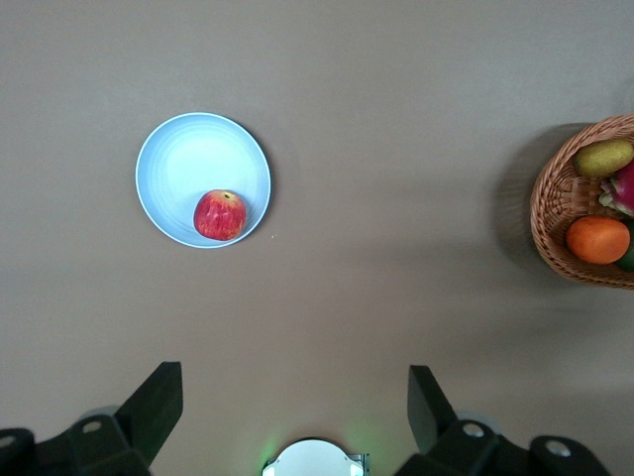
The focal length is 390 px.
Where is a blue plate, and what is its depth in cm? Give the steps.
Position in the image: (199, 153)
Opposite edges: (136, 180), (270, 180)
Apparent size = 270 - 136 = 134 px
Real size ≈ 19.7 cm
Depth = focal length * real size / apparent size = 390 * 19.7 / 134 = 57.3 cm
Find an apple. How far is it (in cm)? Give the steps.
Position in the image: (221, 210)
Opposite edges: (215, 239), (225, 190)
Apparent size = sqrt((225 - 215)^2 + (239 - 190)^2) = 50 px
Real size ≈ 7.1 cm
Depth = focal length * real size / apparent size = 390 * 7.1 / 50 = 55.4 cm
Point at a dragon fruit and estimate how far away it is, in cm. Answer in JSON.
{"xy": [617, 195], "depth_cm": 54.5}
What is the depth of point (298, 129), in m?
0.57
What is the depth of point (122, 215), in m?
0.60
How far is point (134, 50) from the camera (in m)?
0.54
